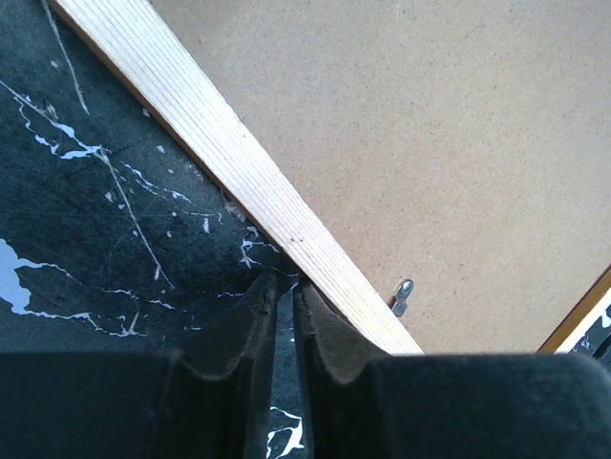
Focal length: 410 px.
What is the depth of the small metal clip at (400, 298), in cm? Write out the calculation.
Physical span: about 1.6 cm
Edges: (396, 315), (407, 279)
Apparent span = sqrt((407 - 396)^2 + (315 - 279)^2) = 38 px
Depth = focal length * physical span / apparent span = 410 * 1.6 / 38 = 17.3 cm
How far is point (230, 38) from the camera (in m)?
0.107
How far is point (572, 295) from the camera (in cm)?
24.0
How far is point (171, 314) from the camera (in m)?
0.137
